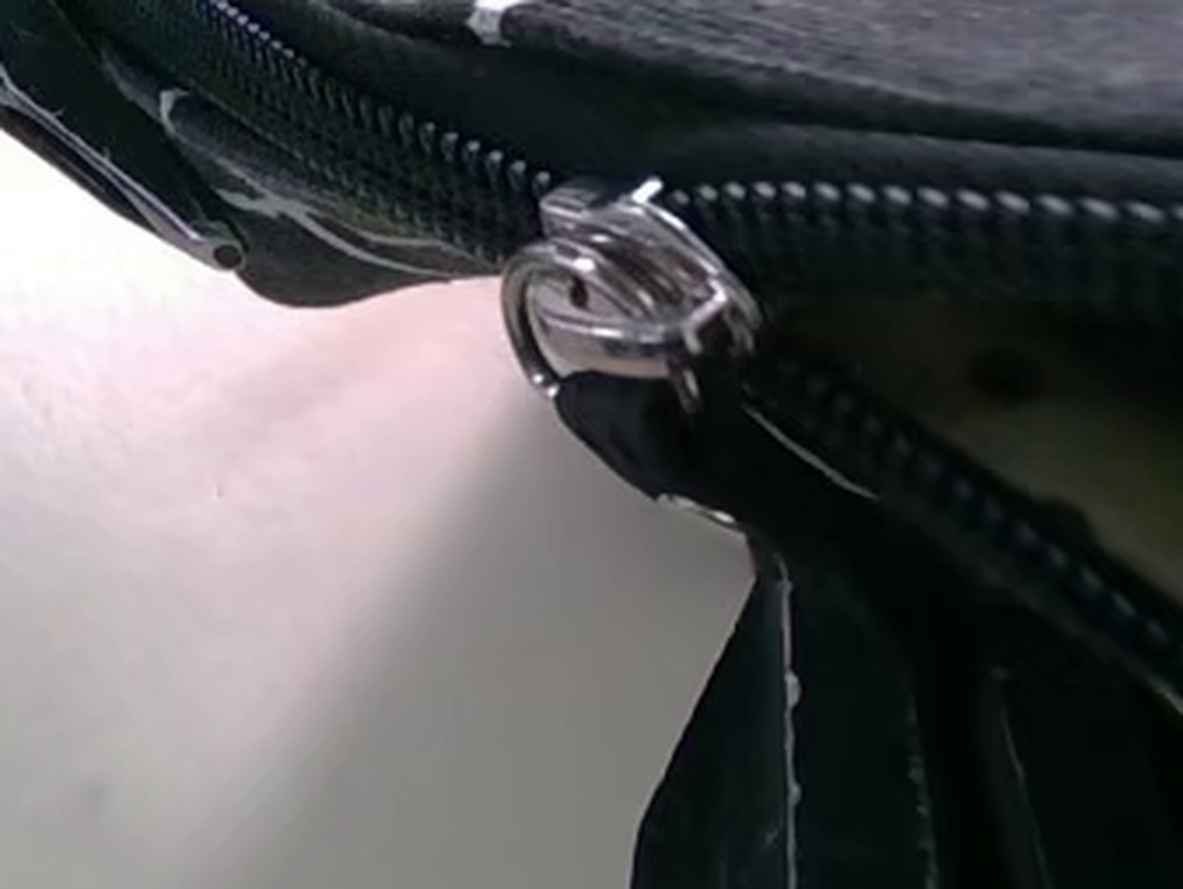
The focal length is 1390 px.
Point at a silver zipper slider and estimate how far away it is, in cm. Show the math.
Position in the image: (614, 309)
Endpoints: (540, 212), (699, 408)
Span in pixels = sqrt((699 - 540)**2 + (408 - 212)**2) = 252 px
Physical span ~ 1.2 cm
Distance = focal length * physical span / span in pixels = 1390 * 1.2 / 252 = 6.6 cm
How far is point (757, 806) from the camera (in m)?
0.063
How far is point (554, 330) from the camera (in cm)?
6.7
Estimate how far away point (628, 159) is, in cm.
6.8
